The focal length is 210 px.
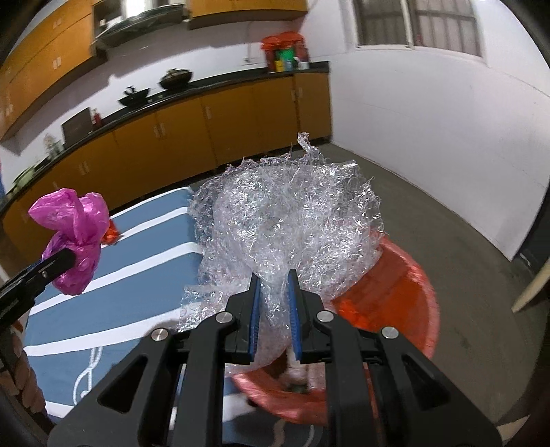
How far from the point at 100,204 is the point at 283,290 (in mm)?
177

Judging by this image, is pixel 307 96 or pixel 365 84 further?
pixel 307 96

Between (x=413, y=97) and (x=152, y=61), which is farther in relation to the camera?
(x=152, y=61)

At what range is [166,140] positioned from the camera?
55.16 inches

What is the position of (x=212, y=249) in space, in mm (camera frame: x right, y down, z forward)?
(-38, 16, 125)

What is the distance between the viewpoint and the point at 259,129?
1657mm

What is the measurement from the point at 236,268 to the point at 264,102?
1747mm

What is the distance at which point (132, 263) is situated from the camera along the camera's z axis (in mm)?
317

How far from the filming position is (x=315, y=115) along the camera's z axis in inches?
69.21

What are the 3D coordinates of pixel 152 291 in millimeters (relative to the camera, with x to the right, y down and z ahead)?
(-182, 100, 266)

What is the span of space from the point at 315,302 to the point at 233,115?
5.635 feet

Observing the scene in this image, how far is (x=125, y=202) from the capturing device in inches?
58.97

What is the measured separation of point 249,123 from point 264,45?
0.960 meters

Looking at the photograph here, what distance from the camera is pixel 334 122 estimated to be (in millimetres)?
1817

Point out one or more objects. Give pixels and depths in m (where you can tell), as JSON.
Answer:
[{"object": "clear plastic wad", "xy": [289, 220]}, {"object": "red bin", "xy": [406, 292], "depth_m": 0.240}]

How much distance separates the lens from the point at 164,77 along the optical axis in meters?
1.254

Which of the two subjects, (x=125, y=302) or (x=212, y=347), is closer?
(x=212, y=347)

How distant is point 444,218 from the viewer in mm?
955
